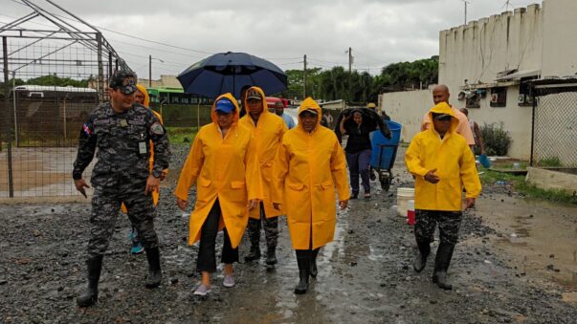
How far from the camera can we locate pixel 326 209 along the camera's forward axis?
4.65 meters

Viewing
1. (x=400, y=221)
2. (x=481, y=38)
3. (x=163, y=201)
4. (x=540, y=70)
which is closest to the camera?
(x=400, y=221)

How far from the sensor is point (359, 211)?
8296 mm

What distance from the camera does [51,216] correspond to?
7.75 metres

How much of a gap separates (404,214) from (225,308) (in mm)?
4140

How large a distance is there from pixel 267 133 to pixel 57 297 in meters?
2.34

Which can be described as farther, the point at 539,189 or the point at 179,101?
the point at 179,101

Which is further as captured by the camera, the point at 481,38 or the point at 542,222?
the point at 481,38

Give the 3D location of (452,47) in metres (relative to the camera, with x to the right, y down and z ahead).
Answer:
(7.01, -4.92, 22.15)

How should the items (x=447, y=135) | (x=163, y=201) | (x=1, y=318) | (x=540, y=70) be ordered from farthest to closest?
(x=540, y=70) → (x=163, y=201) → (x=447, y=135) → (x=1, y=318)

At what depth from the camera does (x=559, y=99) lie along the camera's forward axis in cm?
1337

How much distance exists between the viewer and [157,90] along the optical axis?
134 feet

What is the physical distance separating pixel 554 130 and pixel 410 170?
10475 millimetres

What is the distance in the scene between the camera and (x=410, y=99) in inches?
987

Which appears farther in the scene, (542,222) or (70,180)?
(70,180)

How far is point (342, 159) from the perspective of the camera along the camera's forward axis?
16.0ft

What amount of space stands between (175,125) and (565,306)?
2764cm

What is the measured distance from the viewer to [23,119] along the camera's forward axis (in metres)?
17.6

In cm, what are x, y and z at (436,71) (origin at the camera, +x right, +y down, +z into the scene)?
(1194, -731, 4167)

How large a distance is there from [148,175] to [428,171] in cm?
247

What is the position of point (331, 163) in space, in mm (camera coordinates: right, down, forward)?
(401, 18, 4858)

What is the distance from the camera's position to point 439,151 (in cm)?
482

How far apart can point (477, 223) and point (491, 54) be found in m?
13.8
